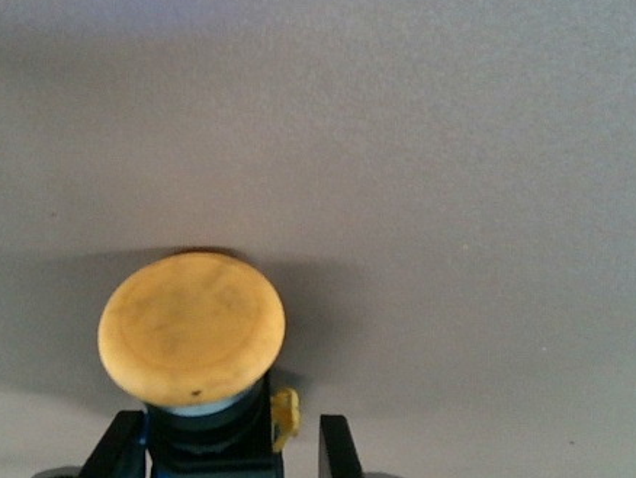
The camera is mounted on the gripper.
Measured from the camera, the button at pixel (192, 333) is 10.9 centimetres away.
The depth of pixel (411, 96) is 10.8 centimetres.
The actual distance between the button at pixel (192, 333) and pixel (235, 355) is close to 1.0 centimetres.
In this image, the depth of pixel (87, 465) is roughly 12.3 centimetres.
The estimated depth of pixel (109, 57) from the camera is 9.7 centimetres.
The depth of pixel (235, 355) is 10.8 centimetres.
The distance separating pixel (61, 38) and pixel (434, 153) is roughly 7.3 centimetres.
